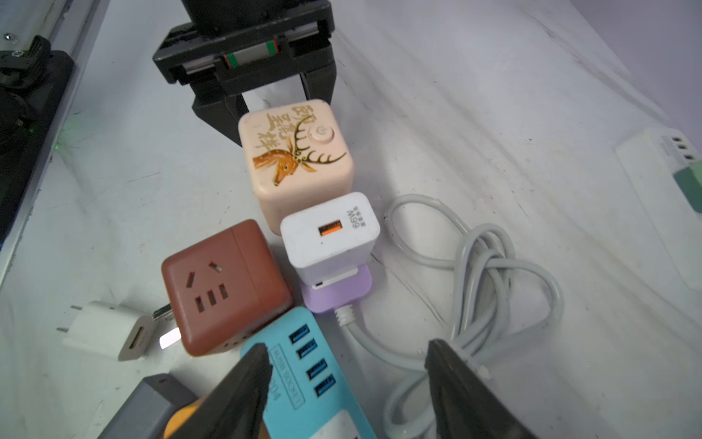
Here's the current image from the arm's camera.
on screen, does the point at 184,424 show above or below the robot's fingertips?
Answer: Below
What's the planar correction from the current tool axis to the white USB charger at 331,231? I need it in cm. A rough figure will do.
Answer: 1 cm left, then 2 cm up
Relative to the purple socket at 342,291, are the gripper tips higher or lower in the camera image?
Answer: Lower
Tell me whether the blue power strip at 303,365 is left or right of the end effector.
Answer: Left
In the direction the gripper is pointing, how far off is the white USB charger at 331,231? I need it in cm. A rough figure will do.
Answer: ~6 cm
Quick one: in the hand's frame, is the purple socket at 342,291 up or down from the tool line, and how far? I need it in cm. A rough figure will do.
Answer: 3 cm down
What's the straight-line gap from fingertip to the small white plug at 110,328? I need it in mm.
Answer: ~160 mm
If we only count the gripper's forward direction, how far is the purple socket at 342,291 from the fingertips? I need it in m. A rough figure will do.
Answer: ~0.07 m
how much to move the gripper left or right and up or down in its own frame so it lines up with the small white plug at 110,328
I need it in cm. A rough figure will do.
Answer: 15 cm left, then 4 cm down
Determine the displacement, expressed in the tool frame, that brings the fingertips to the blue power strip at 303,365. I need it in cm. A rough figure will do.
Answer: 3 cm left, then 6 cm down, then 3 cm forward
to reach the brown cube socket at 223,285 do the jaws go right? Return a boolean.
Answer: False
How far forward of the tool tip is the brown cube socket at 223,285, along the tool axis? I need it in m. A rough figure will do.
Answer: ~0.04 m
